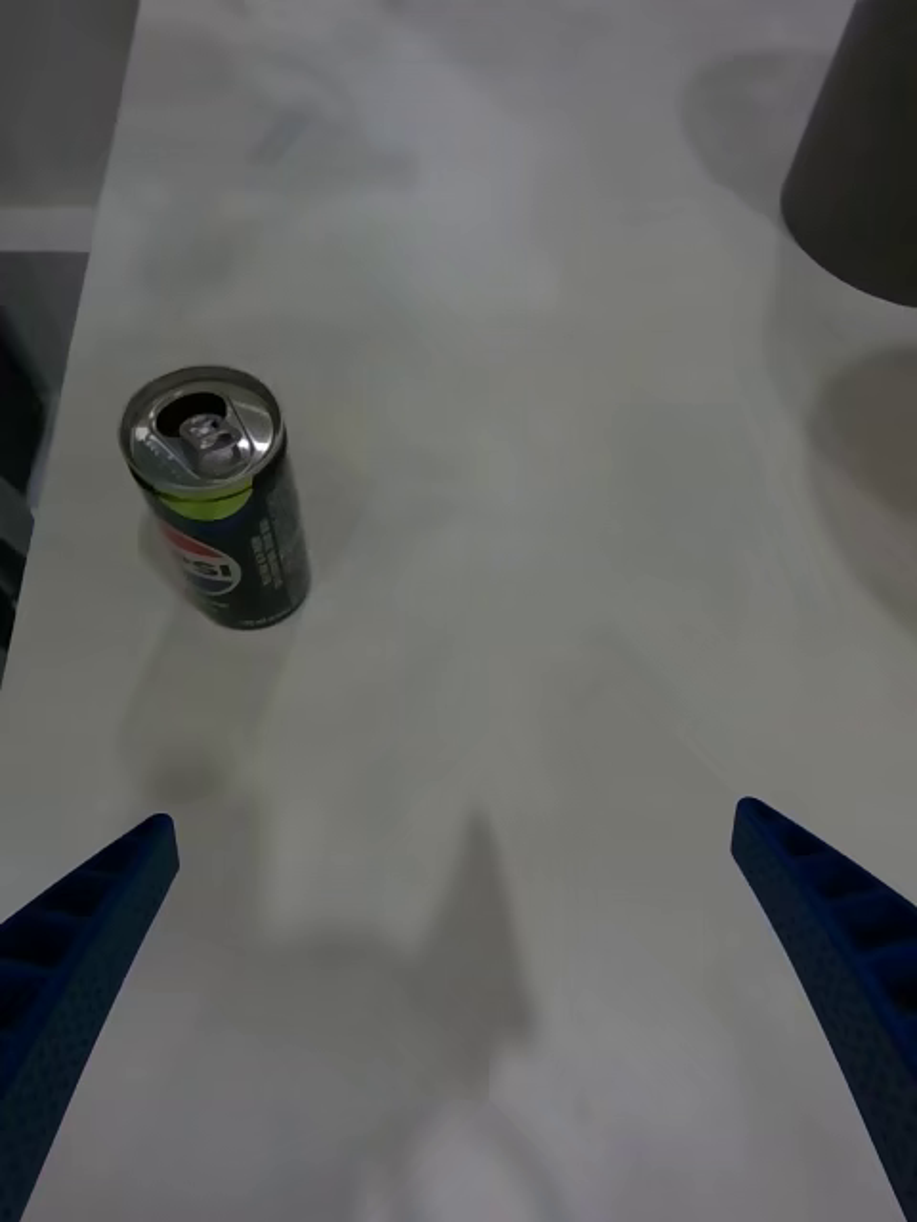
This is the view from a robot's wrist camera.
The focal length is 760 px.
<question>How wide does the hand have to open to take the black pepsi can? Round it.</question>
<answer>roughly 5 cm</answer>
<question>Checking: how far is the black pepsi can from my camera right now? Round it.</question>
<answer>roughly 23 cm</answer>
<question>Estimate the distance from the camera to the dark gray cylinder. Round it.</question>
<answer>roughly 42 cm</answer>
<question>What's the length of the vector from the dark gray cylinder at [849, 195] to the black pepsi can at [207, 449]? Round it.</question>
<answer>roughly 41 cm</answer>
